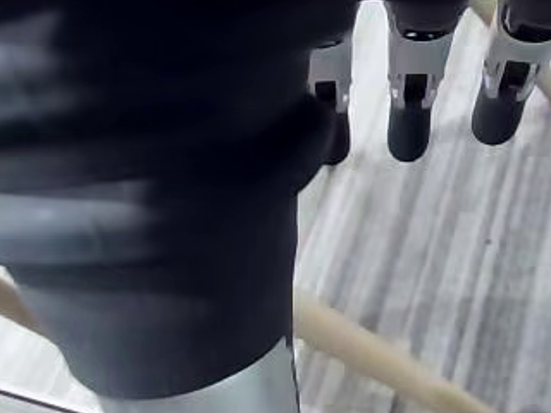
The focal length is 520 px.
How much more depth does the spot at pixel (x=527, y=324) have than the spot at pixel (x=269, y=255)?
The additional distance from the camera to the spot at pixel (x=527, y=324), beyond the spot at pixel (x=269, y=255), is 0.351 meters.

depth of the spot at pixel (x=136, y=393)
Seen from the camera, the spot at pixel (x=136, y=393) lies at a depth of 0.062 meters.

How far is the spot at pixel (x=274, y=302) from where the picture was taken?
Relative to the camera, the spot at pixel (x=274, y=302) sits at a depth of 0.064 meters.

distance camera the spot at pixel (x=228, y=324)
From the viewpoint of this photo, the spot at pixel (x=228, y=324) is 0.060 meters away.

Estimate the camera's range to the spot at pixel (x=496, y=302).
The depth of the spot at pixel (x=496, y=302) is 0.444 meters.

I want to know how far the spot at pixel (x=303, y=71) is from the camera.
In this image, the depth of the spot at pixel (x=303, y=71) is roughly 0.060 meters.

